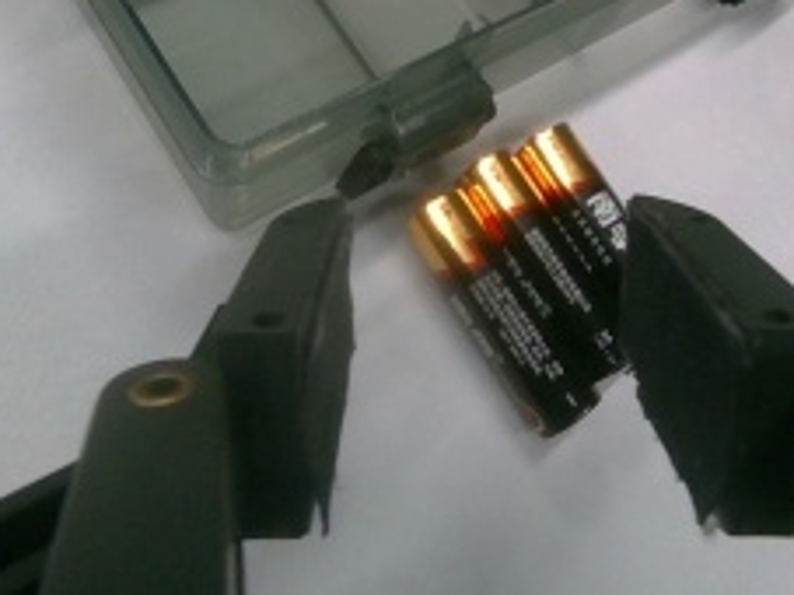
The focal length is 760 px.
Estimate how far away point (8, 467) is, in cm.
12.5
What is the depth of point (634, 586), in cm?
14.4
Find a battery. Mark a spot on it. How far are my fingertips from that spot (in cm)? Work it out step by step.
Where the fingertips would meet: at (478, 260), depth ≈ 11.4 cm
Battery: at (554, 397), depth ≈ 14.1 cm
Forward = object depth - fingertip depth = 14.1 - 11.4 = 2.7 cm
Right of the fingertips ≈ 1.7 cm
Down from the fingertips ≈ 2.7 cm
Straight-line distance = √(forward² + right² + down²) = √(2.7² + 1.7² + 2.7²) = 4.2 cm
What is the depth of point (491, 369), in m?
0.152
